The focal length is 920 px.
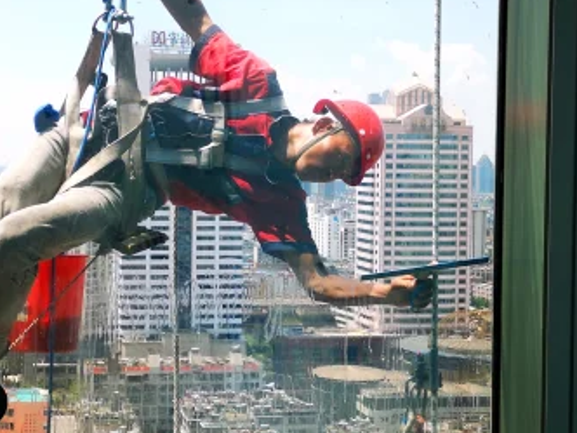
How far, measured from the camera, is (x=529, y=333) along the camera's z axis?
158 cm

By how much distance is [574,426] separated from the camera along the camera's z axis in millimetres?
1574

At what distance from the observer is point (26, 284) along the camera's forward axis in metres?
1.43

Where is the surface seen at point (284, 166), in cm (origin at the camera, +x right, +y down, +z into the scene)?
(-1, -8, 154)

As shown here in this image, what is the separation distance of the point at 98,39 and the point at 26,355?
0.51 meters

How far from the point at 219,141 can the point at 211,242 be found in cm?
17

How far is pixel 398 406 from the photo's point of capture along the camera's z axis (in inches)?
62.4

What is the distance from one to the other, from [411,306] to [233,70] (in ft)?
1.62

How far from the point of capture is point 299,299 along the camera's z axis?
5.06 feet

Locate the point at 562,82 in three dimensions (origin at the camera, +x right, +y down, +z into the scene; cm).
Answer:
(45, -22, 155)

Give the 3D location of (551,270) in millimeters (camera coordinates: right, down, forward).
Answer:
(426, 86, 1557)

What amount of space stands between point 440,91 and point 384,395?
52 centimetres

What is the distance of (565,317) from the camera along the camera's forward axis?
156 cm

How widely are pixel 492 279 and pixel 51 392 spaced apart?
0.75m

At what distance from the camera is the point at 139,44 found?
1.46m

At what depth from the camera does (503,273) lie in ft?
5.22

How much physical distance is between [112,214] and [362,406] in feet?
1.72

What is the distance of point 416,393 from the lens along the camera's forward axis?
1588 millimetres
